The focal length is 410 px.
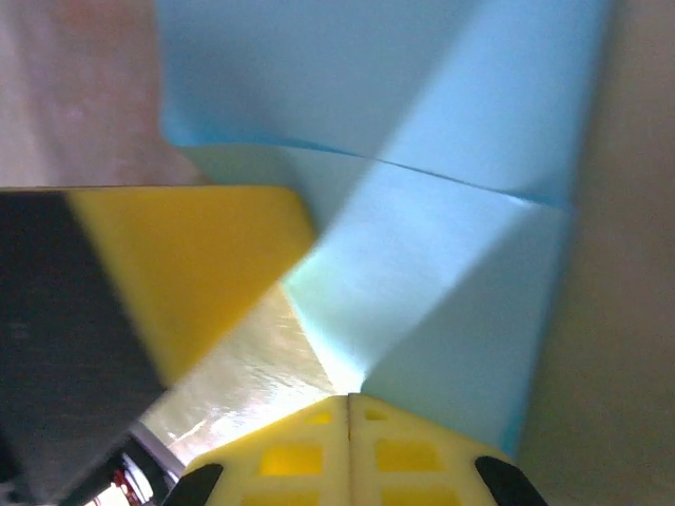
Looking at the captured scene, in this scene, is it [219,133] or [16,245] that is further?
[219,133]

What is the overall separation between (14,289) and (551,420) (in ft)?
0.294

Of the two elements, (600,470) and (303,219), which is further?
(303,219)

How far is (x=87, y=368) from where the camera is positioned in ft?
0.217

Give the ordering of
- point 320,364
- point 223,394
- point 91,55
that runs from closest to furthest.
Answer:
1. point 320,364
2. point 91,55
3. point 223,394

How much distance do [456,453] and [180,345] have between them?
0.157 ft

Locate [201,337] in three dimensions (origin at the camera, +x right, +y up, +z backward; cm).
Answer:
(-2.3, -1.4, -6.9)

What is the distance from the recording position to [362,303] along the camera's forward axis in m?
0.089

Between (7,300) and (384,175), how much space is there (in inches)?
2.55

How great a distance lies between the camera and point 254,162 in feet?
0.318

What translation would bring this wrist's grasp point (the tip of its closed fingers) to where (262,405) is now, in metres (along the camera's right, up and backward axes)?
(-0.028, -0.015, -0.047)

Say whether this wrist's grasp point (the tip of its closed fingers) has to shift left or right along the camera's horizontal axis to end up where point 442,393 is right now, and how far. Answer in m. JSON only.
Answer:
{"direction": "right", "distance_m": 0.019}

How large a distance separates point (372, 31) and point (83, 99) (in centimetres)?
13.4

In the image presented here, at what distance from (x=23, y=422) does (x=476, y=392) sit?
3.13 inches

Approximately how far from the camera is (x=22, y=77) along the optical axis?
0.620ft

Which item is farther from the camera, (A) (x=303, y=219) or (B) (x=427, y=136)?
(A) (x=303, y=219)

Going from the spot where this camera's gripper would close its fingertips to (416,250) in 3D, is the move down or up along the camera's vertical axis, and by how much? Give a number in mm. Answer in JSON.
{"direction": "up", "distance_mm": 37}

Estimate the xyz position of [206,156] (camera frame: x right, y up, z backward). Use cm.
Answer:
(-3.6, 2.6, -11.0)

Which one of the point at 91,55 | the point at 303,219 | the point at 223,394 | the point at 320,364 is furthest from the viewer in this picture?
the point at 223,394

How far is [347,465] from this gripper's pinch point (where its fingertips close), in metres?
0.030

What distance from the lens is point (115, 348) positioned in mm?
65

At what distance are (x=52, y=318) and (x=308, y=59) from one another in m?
0.062

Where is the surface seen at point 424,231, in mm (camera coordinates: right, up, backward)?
(15, 4, -72)

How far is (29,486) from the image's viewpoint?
0.073 m

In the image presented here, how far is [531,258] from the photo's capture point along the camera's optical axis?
61 mm

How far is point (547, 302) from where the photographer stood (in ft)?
0.203

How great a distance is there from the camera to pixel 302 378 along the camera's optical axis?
0.383ft
